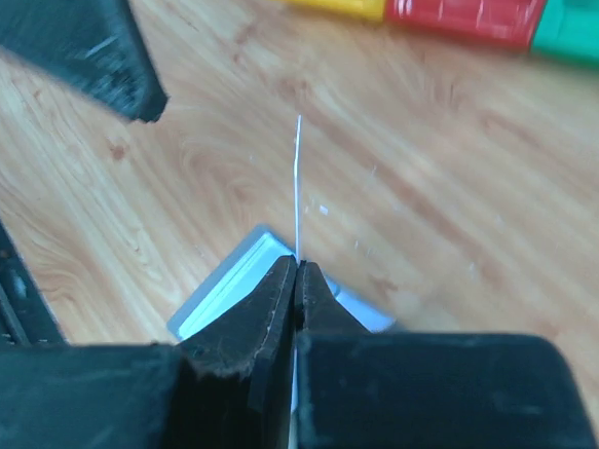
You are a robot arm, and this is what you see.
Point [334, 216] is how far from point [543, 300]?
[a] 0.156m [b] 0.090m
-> [a] 0.156m
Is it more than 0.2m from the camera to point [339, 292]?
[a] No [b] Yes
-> [b] Yes
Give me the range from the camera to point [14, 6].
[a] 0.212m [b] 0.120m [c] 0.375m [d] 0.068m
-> [b] 0.120m
